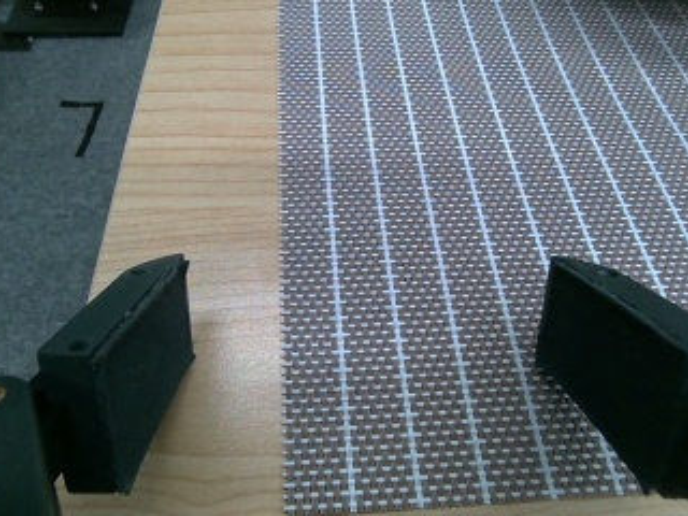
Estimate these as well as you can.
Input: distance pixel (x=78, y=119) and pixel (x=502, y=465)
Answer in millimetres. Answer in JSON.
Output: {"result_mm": 1137}
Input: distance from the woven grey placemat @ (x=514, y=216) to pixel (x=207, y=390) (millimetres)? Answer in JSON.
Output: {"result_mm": 86}
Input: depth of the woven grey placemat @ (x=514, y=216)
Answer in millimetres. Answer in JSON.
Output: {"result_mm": 121}
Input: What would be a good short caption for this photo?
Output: Gripper over a striped placemat on wood
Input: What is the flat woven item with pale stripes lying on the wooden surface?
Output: It looks like a woven placemat.
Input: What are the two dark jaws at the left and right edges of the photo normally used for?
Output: They are normally used for gripping and picking up objects.
